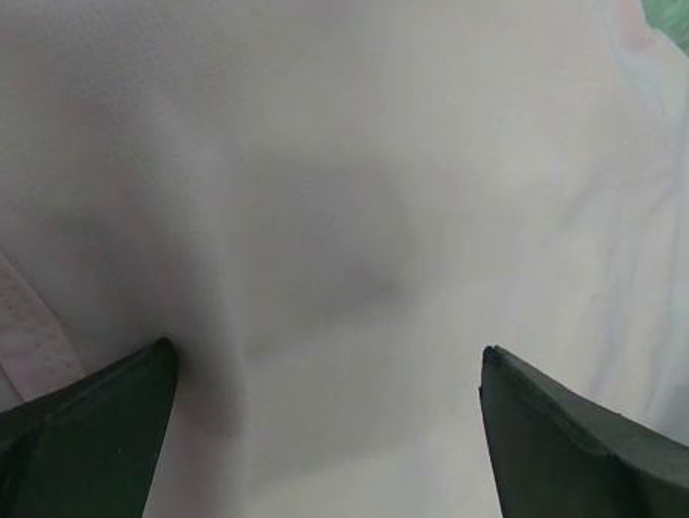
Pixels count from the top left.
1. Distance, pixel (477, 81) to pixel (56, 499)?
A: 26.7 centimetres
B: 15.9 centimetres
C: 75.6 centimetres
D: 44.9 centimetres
B
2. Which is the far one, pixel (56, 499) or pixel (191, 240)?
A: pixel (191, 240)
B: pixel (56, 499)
A
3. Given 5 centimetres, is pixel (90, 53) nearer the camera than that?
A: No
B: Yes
A
